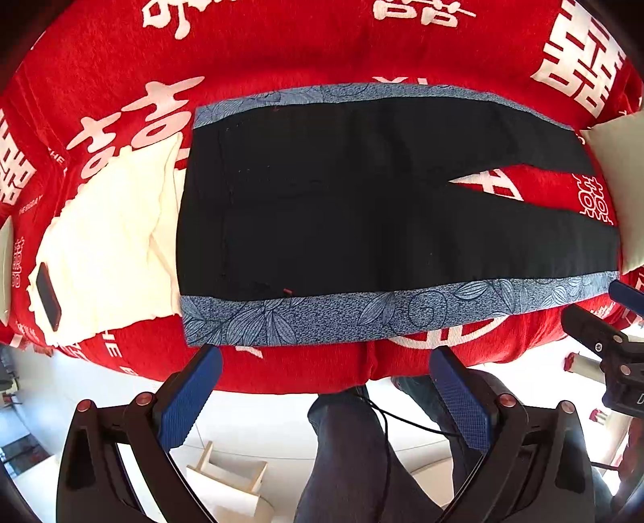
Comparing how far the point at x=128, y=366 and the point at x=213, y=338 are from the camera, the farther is the point at x=128, y=366.
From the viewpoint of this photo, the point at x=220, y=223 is 26.9 centimeters away.
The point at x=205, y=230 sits 26.9 centimeters from the camera.
